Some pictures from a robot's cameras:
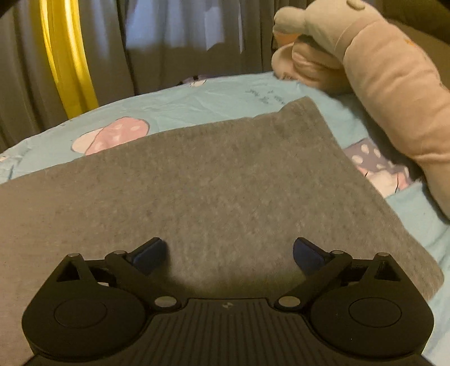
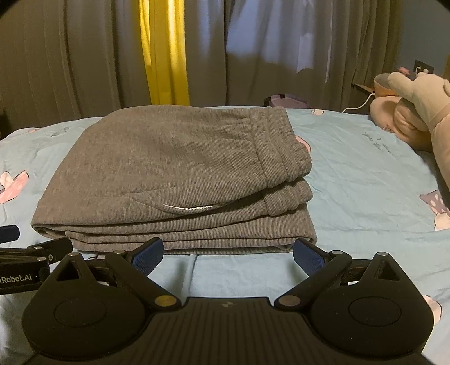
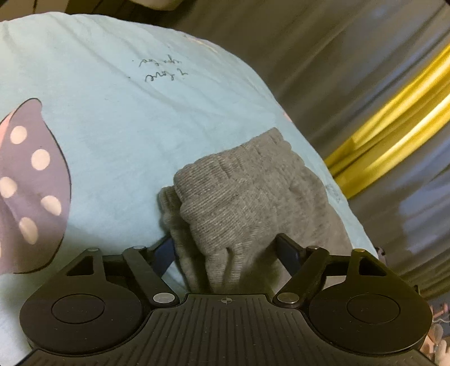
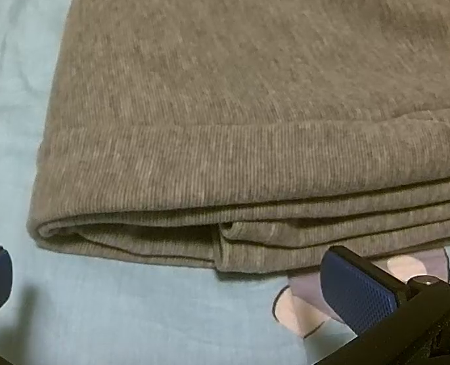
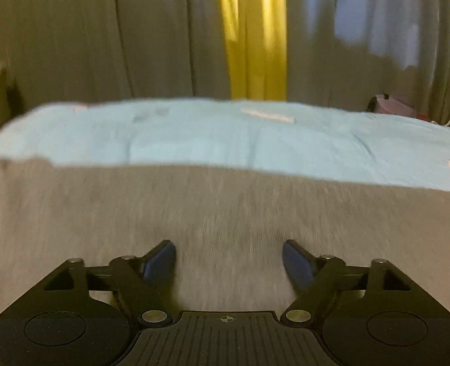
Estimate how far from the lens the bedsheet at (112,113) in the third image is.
165 mm.

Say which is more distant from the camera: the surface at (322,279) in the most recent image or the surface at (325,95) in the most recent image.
The surface at (325,95) in the most recent image.

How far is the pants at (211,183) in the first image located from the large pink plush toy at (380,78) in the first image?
249 mm.

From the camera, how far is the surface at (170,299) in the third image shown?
60 mm.

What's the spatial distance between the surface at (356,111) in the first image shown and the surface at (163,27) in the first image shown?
983 mm.

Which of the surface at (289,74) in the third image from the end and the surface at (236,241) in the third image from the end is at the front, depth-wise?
The surface at (236,241) in the third image from the end.

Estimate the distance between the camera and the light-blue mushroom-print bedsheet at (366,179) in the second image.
286 mm.

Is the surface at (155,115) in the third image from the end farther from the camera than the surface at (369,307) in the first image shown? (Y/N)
Y.

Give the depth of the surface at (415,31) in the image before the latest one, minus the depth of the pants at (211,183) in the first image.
75 mm.

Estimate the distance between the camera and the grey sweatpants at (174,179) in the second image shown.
198 mm.

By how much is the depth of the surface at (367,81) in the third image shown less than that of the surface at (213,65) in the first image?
265 mm.

